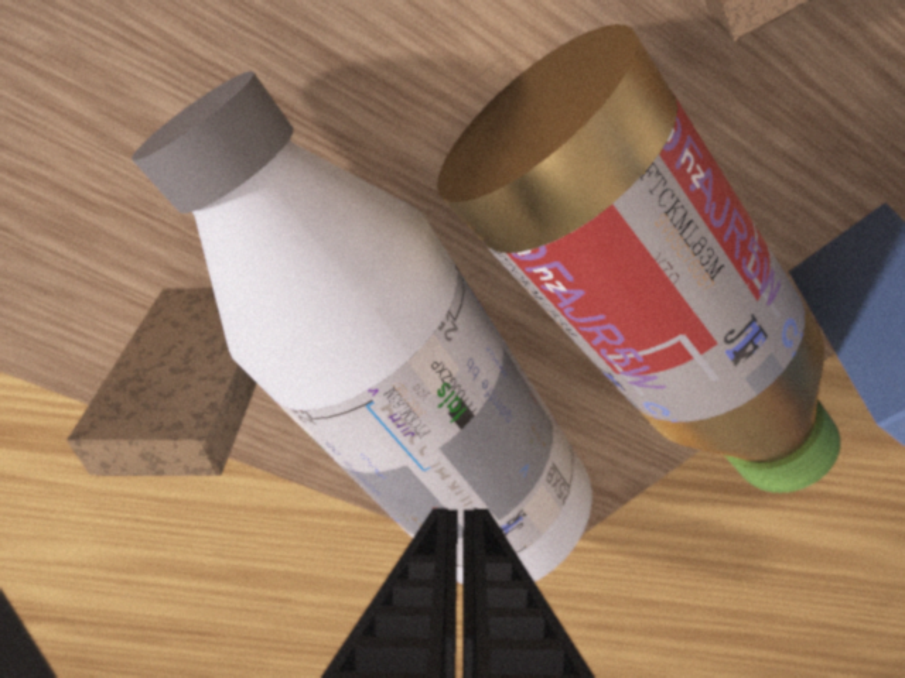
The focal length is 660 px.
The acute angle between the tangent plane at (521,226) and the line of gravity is 67 deg.
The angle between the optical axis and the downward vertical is 41 deg.
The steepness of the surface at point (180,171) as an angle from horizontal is 4 deg.
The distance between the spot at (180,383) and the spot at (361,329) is 59 mm.
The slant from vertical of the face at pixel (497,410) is 31 deg.
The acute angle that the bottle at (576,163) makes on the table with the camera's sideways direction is 50 deg.
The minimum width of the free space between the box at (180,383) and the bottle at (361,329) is 5 mm.
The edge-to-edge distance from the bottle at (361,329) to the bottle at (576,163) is 9 mm.
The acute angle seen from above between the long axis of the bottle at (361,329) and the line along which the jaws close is 62 deg.
